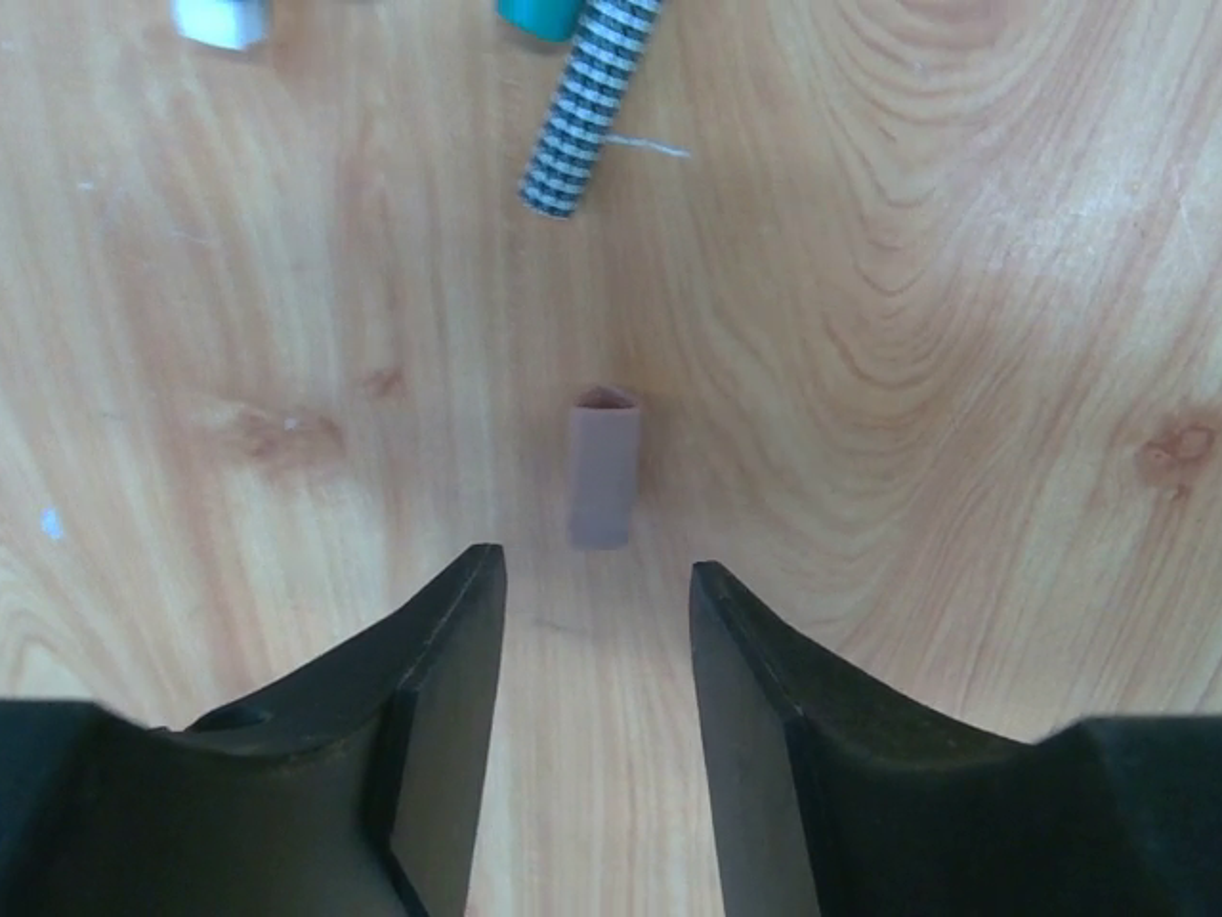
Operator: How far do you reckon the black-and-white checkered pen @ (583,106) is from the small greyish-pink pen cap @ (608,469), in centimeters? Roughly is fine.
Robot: 6
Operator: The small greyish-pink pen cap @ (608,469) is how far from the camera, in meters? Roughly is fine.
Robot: 0.15
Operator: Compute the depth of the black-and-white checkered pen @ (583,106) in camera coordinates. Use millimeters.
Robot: 123
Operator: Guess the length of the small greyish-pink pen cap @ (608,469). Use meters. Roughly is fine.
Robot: 0.03
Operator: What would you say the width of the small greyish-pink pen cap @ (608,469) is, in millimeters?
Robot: 13
